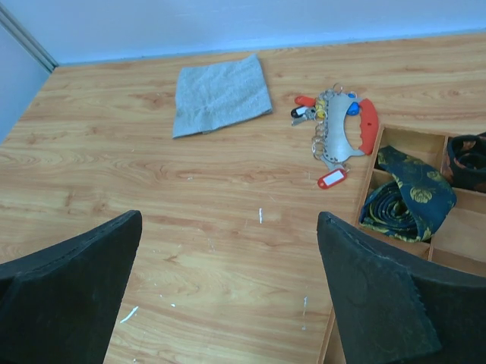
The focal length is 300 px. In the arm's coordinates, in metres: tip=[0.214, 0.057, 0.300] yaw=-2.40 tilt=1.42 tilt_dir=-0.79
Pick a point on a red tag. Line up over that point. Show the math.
Red tag: at (338, 174)
Spot straight below the gripper: (289, 307)
Error right in the image ~ 0.094 m
Error up in the image ~ 0.192 m
Image right, in the arm's axes = (cos(yaw), sin(yaw)) = (cos(-2.40), sin(-2.40)) = (-0.737, -0.675)
Image up, in the arm's axes = (-sin(yaw), cos(yaw)) = (0.675, -0.737)
Move = error right * image right + error up * image up = 0.094 * (-0.737, -0.675) + 0.192 * (0.675, -0.737) = (0.060, -0.205) m
Goal = tip + move = (0.214, 0.057) + (0.060, -0.205) = (0.274, -0.148) m
Distance to move = sqrt(0.060**2 + (-0.205)**2) = 0.214 m
Lined up before moving (within 0.02 m)? 0.214 >= 0.02, so no
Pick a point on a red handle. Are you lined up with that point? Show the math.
Red handle: at (370, 124)
Spot straight below the gripper: (289, 307)
Error right in the image ~ 0.162 m
Error up in the image ~ 0.280 m
Image right, in the arm's axes = (cos(yaw), sin(yaw)) = (cos(-2.40), sin(-2.40)) = (-0.737, -0.675)
Image up, in the arm's axes = (-sin(yaw), cos(yaw)) = (0.675, -0.737)
Move = error right * image right + error up * image up = 0.162 * (-0.737, -0.675) + 0.280 * (0.675, -0.737) = (0.070, -0.316) m
Goal = tip + move = (0.214, 0.057) + (0.070, -0.316) = (0.284, -0.259) m
Distance to move = sqrt(0.070**2 + (-0.316)**2) = 0.324 m
Lined up (within 0.02 m)? 0.324 >= 0.02, so no
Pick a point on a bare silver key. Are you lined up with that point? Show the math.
Bare silver key: at (309, 115)
Spot straight below the gripper: (289, 307)
Error right in the image ~ 0.066 m
Error up in the image ~ 0.325 m
Image right, in the arm's axes = (cos(yaw), sin(yaw)) = (cos(-2.40), sin(-2.40)) = (-0.737, -0.675)
Image up, in the arm's axes = (-sin(yaw), cos(yaw)) = (0.675, -0.737)
Move = error right * image right + error up * image up = 0.066 * (-0.737, -0.675) + 0.325 * (0.675, -0.737) = (0.171, -0.284) m
Goal = tip + move = (0.214, 0.057) + (0.171, -0.284) = (0.385, -0.227) m
Distance to move = sqrt(0.171**2 + (-0.284)**2) = 0.332 m
Lined up (within 0.02 m)? 0.332 >= 0.02, so no
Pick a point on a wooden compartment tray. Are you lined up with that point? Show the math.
Wooden compartment tray: at (456, 246)
Spot straight below the gripper: (289, 307)
Error right in the image ~ 0.215 m
Error up in the image ~ 0.058 m
Image right, in the arm's axes = (cos(yaw), sin(yaw)) = (cos(-2.40), sin(-2.40)) = (-0.737, -0.675)
Image up, in the arm's axes = (-sin(yaw), cos(yaw)) = (0.675, -0.737)
Move = error right * image right + error up * image up = 0.215 * (-0.737, -0.675) + 0.058 * (0.675, -0.737) = (-0.119, -0.188) m
Goal = tip + move = (0.214, 0.057) + (-0.119, -0.188) = (0.095, -0.131) m
Distance to move = sqrt((-0.119)**2 + (-0.188)**2) = 0.222 m
Lined up (within 0.02 m)? 0.222 >= 0.02, so no
